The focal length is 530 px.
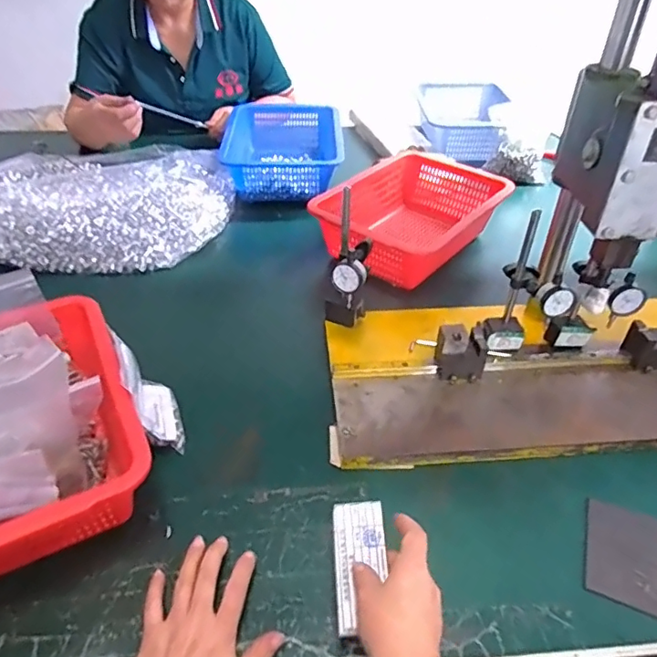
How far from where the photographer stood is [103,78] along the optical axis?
129.4 cm

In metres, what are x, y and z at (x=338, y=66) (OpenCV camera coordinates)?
(0.028, -0.701, 1.421)

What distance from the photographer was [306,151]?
4.176ft

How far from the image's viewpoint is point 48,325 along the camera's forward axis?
63.0cm

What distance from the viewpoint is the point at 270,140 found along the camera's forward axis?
127.4 cm

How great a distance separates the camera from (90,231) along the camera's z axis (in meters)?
0.895

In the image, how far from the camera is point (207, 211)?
0.970m

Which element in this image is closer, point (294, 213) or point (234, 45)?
point (294, 213)

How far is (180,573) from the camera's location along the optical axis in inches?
18.31

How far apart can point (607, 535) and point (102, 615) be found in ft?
1.547

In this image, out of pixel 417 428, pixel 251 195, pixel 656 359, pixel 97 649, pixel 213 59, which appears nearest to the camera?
pixel 97 649

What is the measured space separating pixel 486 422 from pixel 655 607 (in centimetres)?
22.5

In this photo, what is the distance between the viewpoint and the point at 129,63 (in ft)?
4.228

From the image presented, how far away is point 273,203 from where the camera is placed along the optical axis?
42.87 inches

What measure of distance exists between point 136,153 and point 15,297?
0.753 metres

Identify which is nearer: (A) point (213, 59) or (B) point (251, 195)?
(B) point (251, 195)

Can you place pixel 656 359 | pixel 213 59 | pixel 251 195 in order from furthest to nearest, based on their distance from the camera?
1. pixel 213 59
2. pixel 251 195
3. pixel 656 359

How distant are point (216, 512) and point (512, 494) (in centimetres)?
30.3

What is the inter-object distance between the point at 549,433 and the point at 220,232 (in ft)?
2.180

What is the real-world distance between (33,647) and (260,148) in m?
1.086

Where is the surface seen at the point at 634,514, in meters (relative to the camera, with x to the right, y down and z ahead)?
(0.309, 0.188, 0.538)

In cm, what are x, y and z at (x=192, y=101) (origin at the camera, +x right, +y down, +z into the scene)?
(-34.6, -57.4, 134.7)

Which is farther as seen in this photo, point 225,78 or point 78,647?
point 225,78
